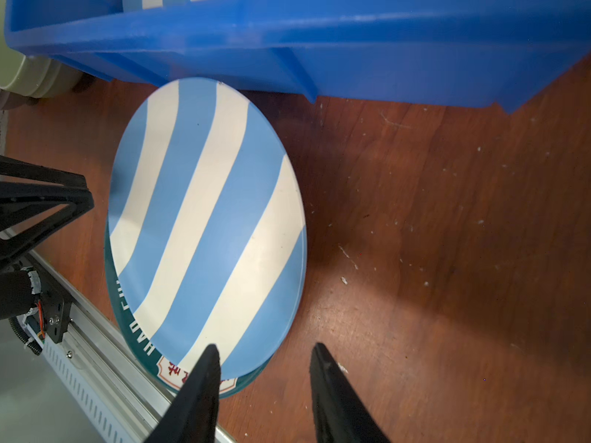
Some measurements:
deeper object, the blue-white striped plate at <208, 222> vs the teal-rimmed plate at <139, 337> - The teal-rimmed plate
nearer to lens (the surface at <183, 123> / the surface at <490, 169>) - The surface at <490, 169>
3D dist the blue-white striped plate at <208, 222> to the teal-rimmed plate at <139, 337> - 5.2 inches
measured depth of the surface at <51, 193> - 6.8 inches
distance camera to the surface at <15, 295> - 12.2 inches
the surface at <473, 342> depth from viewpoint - 5.9 inches
